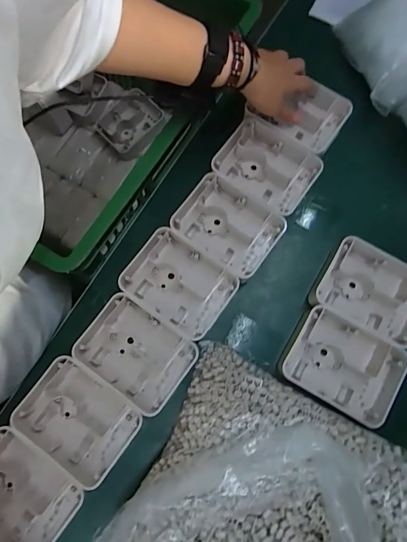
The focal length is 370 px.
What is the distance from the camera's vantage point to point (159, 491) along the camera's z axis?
35.7cm

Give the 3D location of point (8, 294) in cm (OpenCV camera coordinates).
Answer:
(-19.8, 2.4, 36.9)

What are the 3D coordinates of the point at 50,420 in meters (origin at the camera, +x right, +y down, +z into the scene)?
(-0.186, 0.182, 0.443)

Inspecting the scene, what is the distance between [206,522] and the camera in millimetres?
358

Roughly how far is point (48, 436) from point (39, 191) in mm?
294

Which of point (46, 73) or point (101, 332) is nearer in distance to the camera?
point (46, 73)

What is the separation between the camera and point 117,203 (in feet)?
1.45

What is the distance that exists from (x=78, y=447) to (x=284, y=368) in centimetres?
26.2

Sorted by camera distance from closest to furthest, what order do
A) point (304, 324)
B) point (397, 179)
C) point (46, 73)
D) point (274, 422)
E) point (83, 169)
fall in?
point (46, 73)
point (274, 422)
point (304, 324)
point (397, 179)
point (83, 169)

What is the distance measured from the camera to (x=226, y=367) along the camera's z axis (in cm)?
43.1

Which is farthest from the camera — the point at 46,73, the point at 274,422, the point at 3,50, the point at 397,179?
the point at 397,179

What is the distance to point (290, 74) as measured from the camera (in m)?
0.45

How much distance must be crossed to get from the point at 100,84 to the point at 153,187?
1.400 feet

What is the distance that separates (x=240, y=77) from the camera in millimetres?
393

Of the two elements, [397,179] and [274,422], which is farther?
[397,179]

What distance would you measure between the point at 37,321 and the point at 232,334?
0.792 feet

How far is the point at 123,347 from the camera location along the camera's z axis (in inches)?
18.36

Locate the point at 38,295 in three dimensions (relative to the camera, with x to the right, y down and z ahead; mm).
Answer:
(-198, 30, 438)

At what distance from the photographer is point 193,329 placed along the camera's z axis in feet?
1.55

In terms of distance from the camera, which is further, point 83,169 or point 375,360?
point 83,169

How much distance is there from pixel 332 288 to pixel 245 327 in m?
0.12

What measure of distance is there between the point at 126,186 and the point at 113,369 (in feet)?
0.75

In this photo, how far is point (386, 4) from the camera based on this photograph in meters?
0.50
